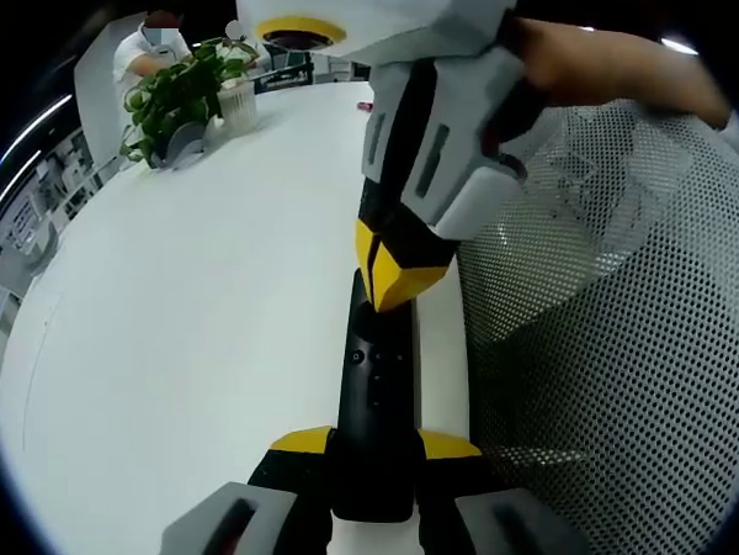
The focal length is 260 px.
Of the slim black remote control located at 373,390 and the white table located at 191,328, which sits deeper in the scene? The white table
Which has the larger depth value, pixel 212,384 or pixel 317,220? Pixel 317,220
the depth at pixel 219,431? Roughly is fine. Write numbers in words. Eleven centimetres
